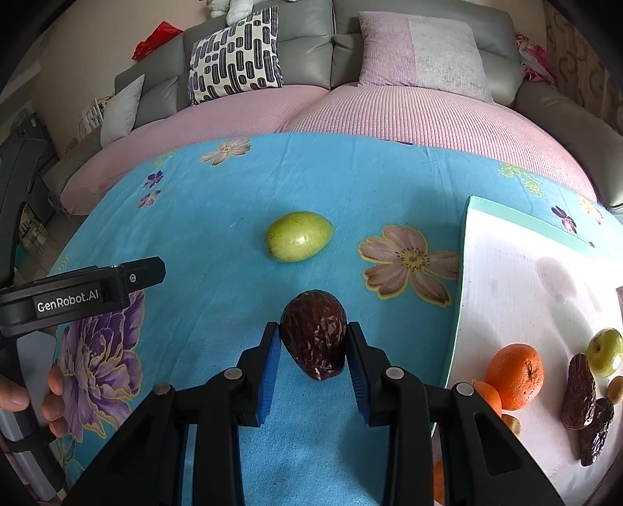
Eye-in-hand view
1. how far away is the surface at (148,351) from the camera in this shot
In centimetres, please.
approximately 14.6cm
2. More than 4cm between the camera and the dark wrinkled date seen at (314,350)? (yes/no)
yes
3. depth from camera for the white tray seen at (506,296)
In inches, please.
approximately 5.2in
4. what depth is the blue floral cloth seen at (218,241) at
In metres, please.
approximately 0.208m
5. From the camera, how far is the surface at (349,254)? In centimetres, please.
approximately 18.0cm
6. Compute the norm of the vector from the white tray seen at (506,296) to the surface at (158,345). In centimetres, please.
approximately 26.4cm
